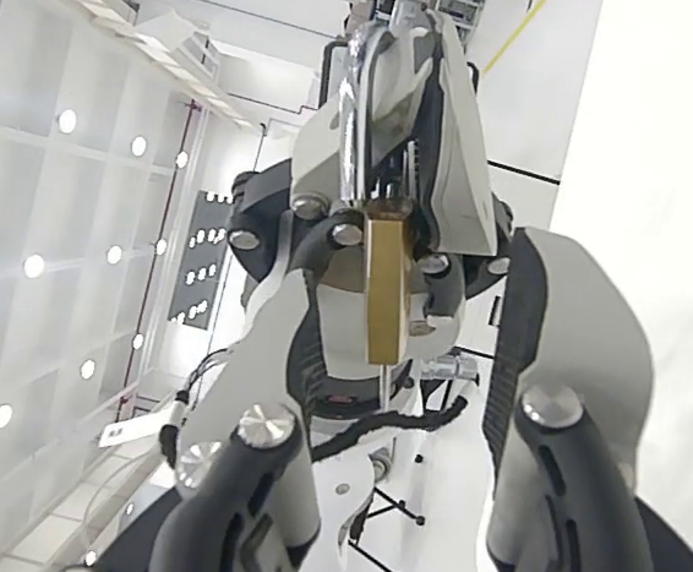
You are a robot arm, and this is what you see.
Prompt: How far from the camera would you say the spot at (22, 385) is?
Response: about 4.97 meters

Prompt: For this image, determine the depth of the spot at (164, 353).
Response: about 6.48 meters

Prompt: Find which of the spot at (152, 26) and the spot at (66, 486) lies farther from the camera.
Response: the spot at (66, 486)

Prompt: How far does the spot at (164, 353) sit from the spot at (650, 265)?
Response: about 6.52 meters

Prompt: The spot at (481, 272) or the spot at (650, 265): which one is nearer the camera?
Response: the spot at (481, 272)

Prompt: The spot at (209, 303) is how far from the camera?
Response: about 6.44 meters

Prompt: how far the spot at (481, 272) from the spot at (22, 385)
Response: about 5.58 meters

